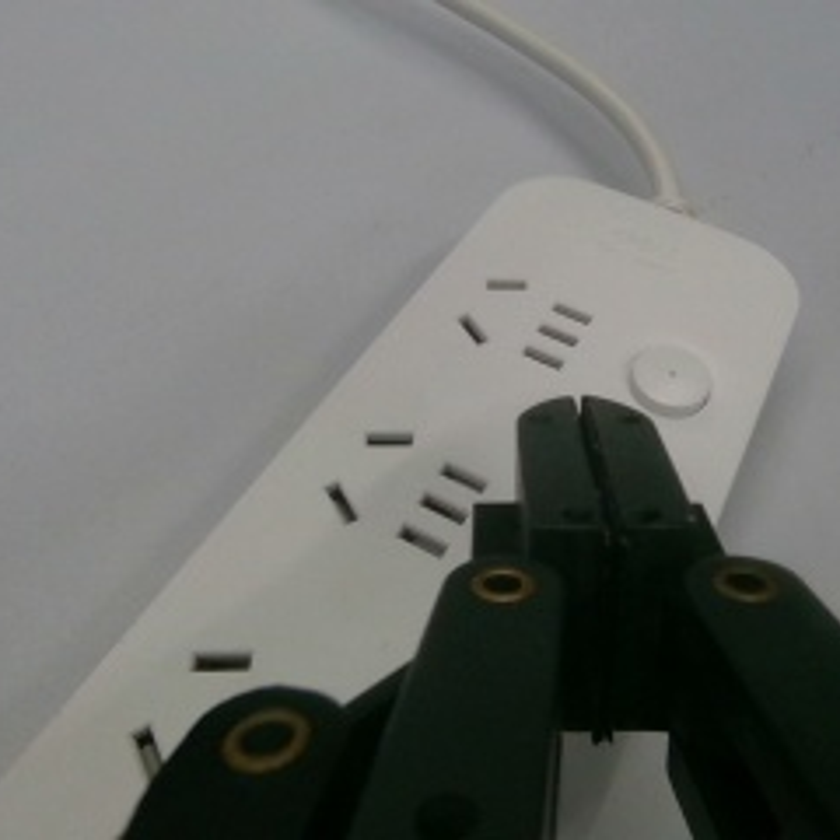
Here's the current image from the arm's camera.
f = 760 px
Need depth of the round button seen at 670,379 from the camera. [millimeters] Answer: 133 mm
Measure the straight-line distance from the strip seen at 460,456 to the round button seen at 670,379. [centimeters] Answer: 4 cm
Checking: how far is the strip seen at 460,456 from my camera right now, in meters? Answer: 0.12 m
